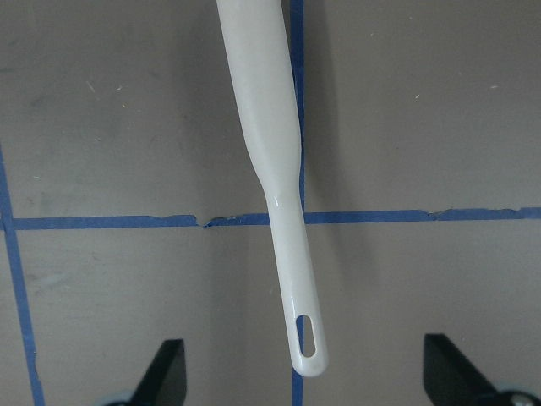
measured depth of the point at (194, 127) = 0.30 meters
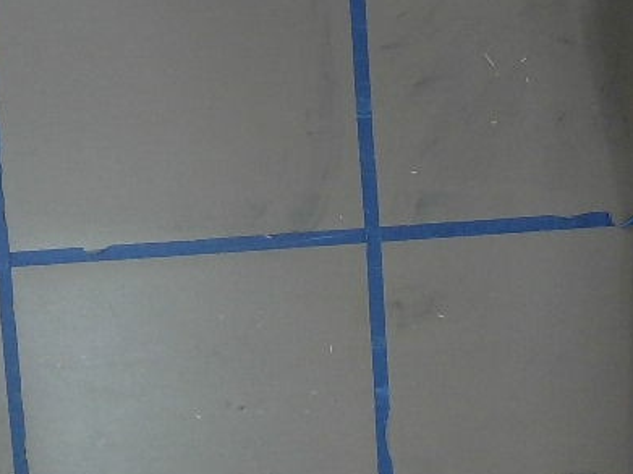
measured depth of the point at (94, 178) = 0.48 meters
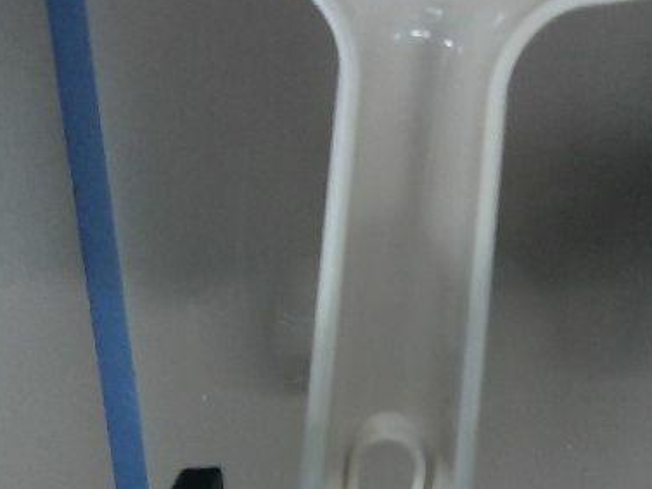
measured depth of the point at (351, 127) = 0.18 meters
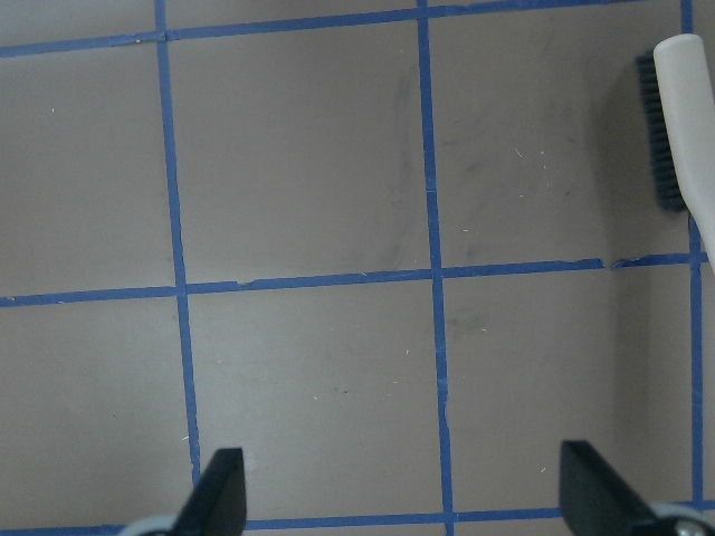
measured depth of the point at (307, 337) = 0.50 meters
